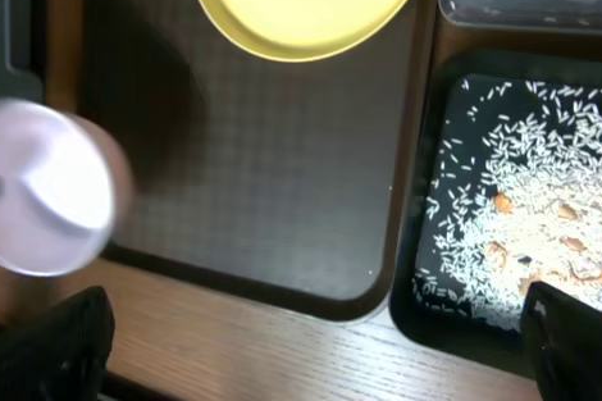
How far off are the gripper fingertips from the black tray near (268,144) in mm? Return JSON.
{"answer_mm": 241}
